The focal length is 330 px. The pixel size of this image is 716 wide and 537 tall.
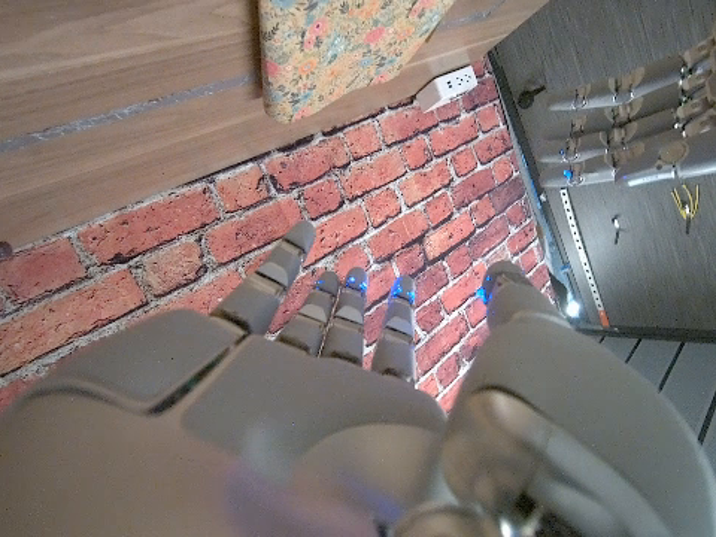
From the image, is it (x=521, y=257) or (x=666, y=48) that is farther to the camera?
(x=666, y=48)

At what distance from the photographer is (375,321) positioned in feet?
2.371

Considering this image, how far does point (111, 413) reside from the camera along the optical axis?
0.054 meters

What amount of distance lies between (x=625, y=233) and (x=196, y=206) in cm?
205.0

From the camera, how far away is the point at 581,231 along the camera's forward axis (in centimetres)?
190.4

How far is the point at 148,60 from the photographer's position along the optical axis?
0.264 meters

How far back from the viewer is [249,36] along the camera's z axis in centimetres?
29.8

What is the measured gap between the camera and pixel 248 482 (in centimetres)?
5.1

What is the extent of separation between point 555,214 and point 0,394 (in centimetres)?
231.9

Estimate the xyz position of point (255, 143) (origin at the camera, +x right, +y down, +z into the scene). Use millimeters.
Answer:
(-166, -188, 559)

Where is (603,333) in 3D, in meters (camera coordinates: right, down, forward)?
(1.563, 0.383, 2.023)

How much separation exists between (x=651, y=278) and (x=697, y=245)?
26.4 cm

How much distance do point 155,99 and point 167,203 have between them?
0.277 m

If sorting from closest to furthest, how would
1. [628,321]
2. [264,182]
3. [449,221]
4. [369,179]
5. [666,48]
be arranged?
[264,182]
[369,179]
[449,221]
[666,48]
[628,321]

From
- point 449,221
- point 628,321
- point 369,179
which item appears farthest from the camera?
point 628,321

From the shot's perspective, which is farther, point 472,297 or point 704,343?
point 704,343

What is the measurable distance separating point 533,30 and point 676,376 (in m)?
1.737

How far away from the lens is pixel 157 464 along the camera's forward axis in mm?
50

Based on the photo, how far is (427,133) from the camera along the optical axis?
835 millimetres

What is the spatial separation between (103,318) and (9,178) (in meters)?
0.246

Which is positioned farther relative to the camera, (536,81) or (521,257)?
(536,81)

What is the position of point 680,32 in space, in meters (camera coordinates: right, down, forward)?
(1.284, -0.866, 1.285)

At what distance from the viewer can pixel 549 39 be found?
164.6 centimetres
